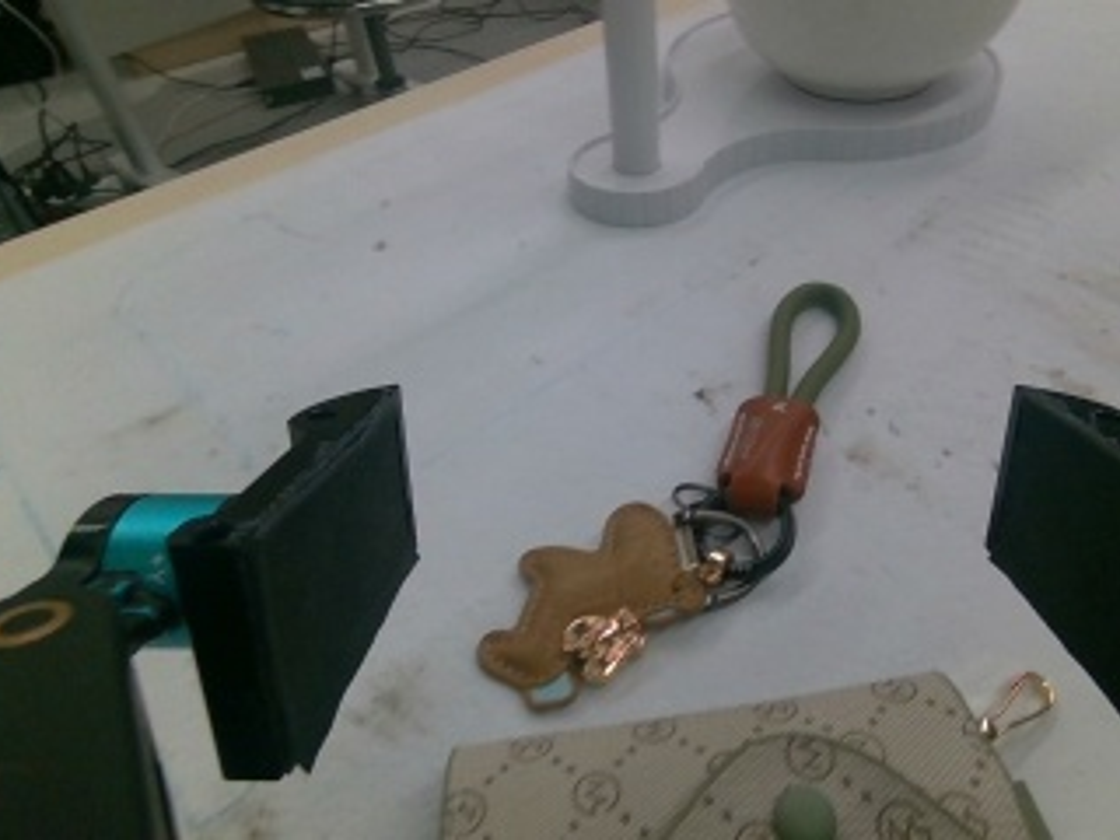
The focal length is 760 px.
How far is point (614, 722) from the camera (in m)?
0.170
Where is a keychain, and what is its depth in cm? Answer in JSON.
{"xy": [691, 526], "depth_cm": 20.1}
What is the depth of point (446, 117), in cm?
39.1
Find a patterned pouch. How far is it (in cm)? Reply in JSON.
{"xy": [750, 778], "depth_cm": 12.9}
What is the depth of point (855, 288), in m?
0.278
